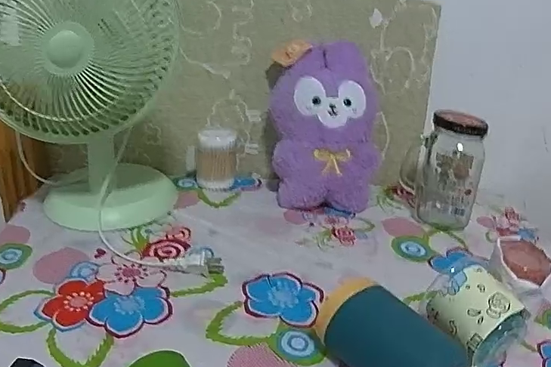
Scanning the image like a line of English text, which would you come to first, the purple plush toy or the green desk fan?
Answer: the green desk fan
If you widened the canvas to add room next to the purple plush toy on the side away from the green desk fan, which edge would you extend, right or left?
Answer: right
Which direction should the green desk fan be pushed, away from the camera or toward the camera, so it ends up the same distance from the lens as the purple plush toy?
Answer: away from the camera
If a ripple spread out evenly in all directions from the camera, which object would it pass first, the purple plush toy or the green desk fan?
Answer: the green desk fan
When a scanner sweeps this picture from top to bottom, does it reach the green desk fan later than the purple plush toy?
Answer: no
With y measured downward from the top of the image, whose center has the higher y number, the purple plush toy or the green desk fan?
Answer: the purple plush toy
